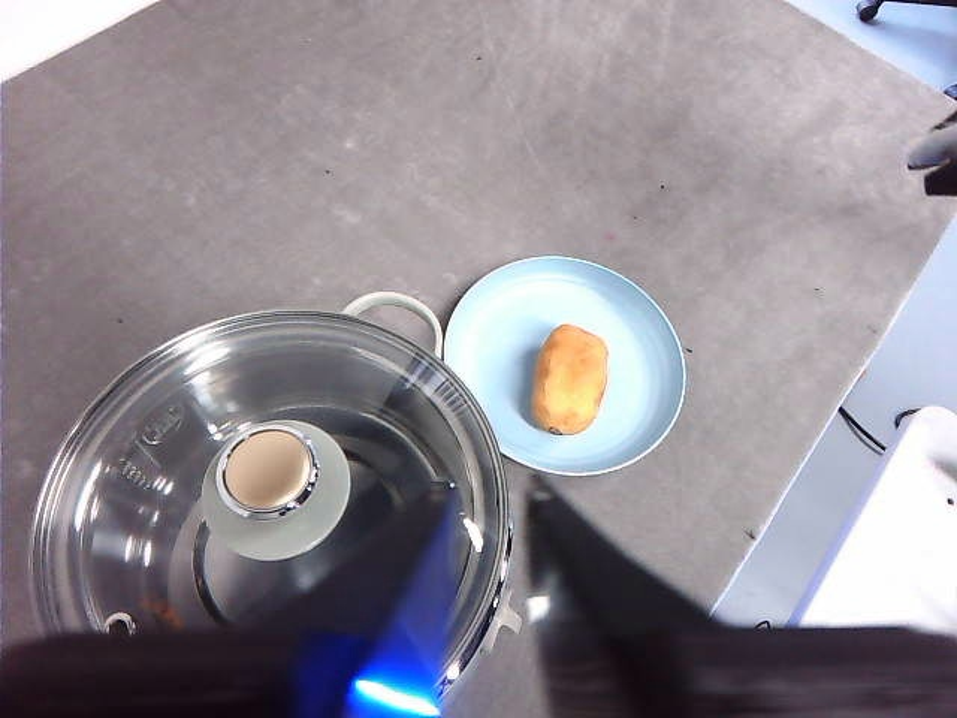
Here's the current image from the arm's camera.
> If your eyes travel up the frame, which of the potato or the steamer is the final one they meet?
the potato
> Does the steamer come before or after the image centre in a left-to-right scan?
before
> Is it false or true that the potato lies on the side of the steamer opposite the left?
true
